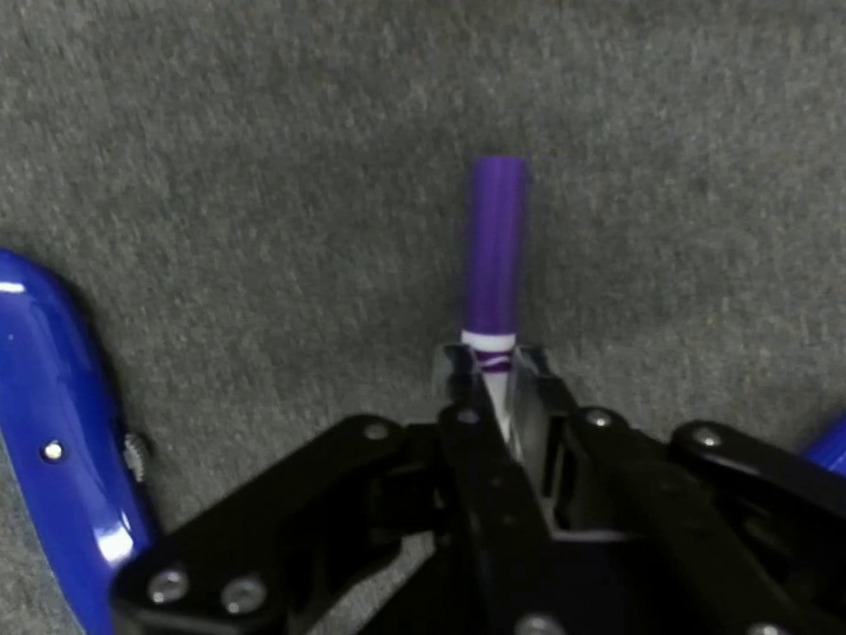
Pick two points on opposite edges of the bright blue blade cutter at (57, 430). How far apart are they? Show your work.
Physical size ≈ 3.1 cm
Opposite edges: (6, 450), (119, 407)
Apparent size = sqrt((119 - 6)^2 + (450 - 407)^2) = 121 px
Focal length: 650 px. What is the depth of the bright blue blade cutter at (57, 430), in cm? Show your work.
Distance from the camera = focal length * physical size / apparent size = 650 * 3.1 / 121 = 16.7 cm
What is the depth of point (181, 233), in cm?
17.4
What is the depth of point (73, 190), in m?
0.172
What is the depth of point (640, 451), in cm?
11.4
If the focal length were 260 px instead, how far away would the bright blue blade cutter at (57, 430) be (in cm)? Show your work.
Distance from the camera = focal length * physical size / apparent size = 260 * 3.1 / 121 = 6.7 cm
